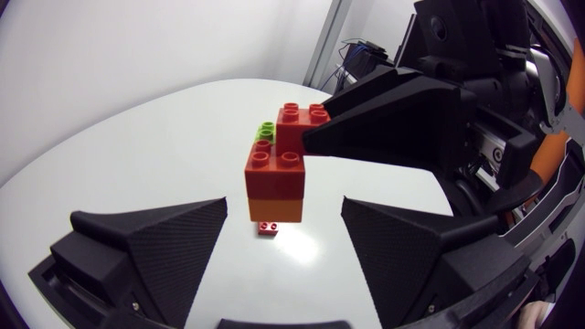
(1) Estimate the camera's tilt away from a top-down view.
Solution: About 48°.
